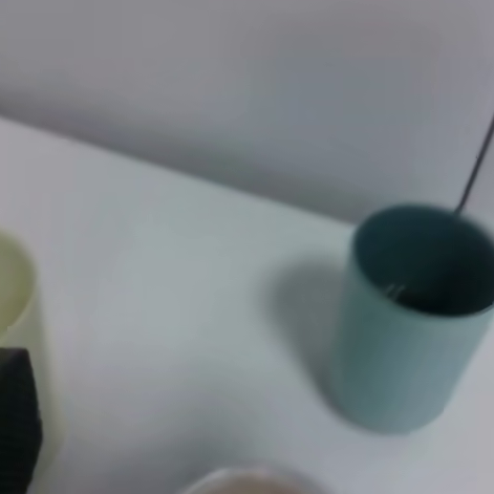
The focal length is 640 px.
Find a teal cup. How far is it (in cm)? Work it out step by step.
Position in the image: (428, 274)
Opposite edges: (396, 432), (441, 209)
Size in pixels = sqrt((441 - 396)**2 + (432 - 209)**2) = 227 px
True size ~ 11.2 cm
Depth = focal length * true size / size in pixels = 640 * 11.2 / 227 = 31.6 cm
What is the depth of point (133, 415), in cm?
31.8
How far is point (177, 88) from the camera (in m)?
0.480
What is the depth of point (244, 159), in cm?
49.7
